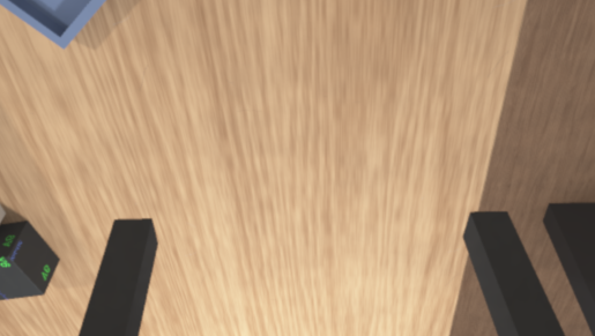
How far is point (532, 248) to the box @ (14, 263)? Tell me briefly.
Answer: Straight line: 137.5 centimetres.
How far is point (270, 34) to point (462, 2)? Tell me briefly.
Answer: Straight line: 13.4 centimetres.
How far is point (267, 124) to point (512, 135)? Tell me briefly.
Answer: Straight line: 95.7 centimetres.
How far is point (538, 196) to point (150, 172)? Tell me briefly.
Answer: Straight line: 116.8 centimetres.
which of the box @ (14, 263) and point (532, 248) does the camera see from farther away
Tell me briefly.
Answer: That's point (532, 248).
